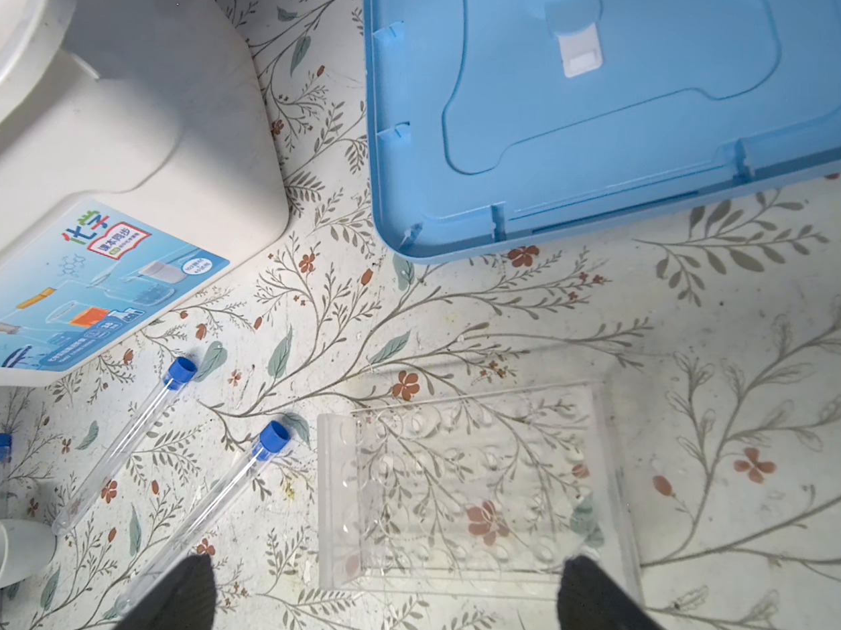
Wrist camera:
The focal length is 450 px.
Suppose someone nudged the white cup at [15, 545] farther from the gripper. In the camera's view, would it shift left or right?
Options: left | right
left
Using column numbers that increase to the right, is the column of the white cup the bigger number compared with the blue lid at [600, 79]?
Options: no | yes
no
Which side of the image is free of the blue lid, right or left?
Options: left | right
left
If the gripper ignored the item closer to the image's top edge, which of the blue lid or the white cup would it pick?
Options: the white cup | the blue lid
the white cup
If the image were flipped top to bottom before planning, on which side, left or right, would the white storage box at [24, 171] appear?
Options: left | right
left
